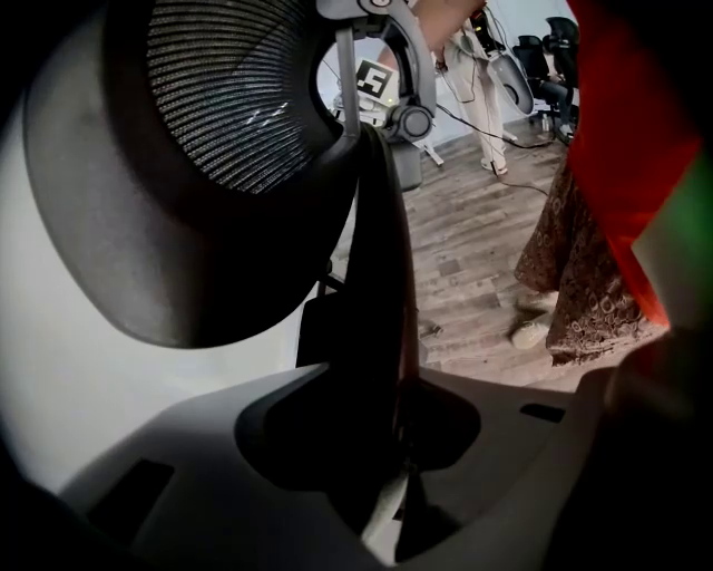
Q1. Can you estimate how far point <486, 356> is from point <413, 238> in cm? A rough figure will do.
A1. 96 centimetres

Q2. Along the viewing direction, how far away is point <412, 220> in cm? A rough figure will do.
A2. 136 centimetres

Q3. What's the depth to point <427, 268> in cm? A rough figure will do.
A3. 109 centimetres

Q4. Work out how far point <413, 238> is from the camera's viewpoint. Answer in cm. A rough figure will do.
A4. 128 centimetres

Q5. Estimate depth: point <460, 309>. Answer in cm. A rough figure will do.
A5. 86 centimetres

Q6. Need depth of point <486, 356> from the camera. Answer in cm. A rough figure will do.
A6. 69 centimetres

Q7. Based on this photo, what's the distance between point <412, 220> and point <440, 168> in cm? A rough figure will do.
A7. 79 centimetres

Q8. Guess how far point <440, 168> is from the lens. Answer in cm. A rough figure will do.
A8. 147 centimetres

